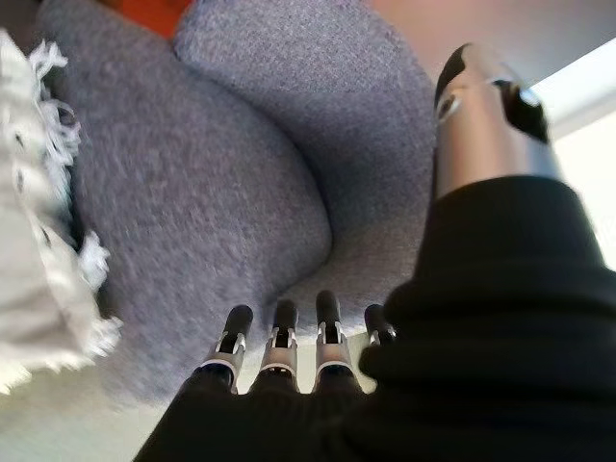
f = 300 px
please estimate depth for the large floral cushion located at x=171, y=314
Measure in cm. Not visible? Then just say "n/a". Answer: n/a
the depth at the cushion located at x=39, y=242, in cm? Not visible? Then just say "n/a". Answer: 31.3 centimetres.
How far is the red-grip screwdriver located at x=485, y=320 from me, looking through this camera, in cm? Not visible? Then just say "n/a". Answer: n/a
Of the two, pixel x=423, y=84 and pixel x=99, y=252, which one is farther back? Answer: Probably pixel x=423, y=84.
